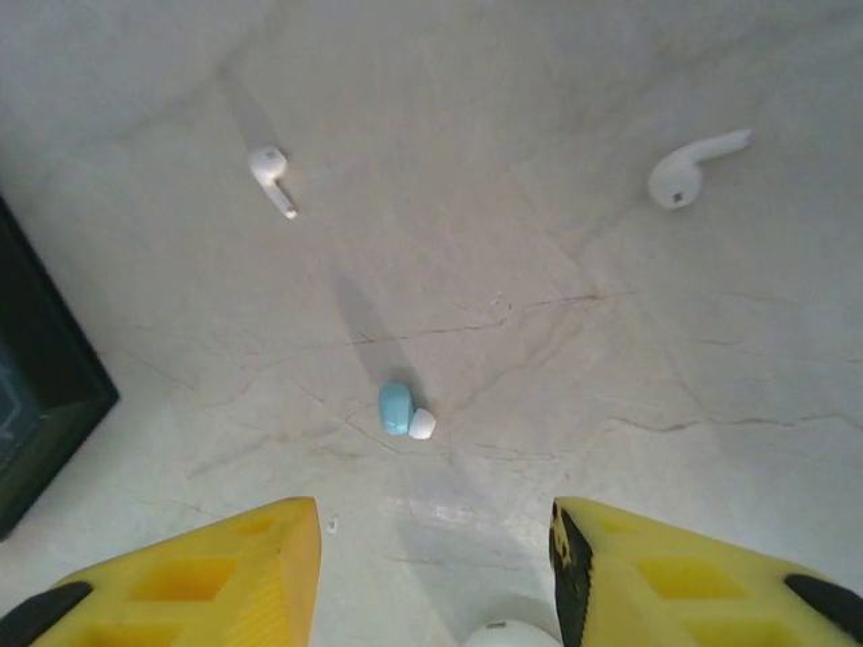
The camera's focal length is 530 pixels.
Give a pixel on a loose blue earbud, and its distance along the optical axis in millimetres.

[395, 407], 216 mm

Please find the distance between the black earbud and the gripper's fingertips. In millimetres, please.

I can't find the black earbud in this picture.

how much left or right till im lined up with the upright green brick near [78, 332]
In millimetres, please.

This photo doesn't show any upright green brick.

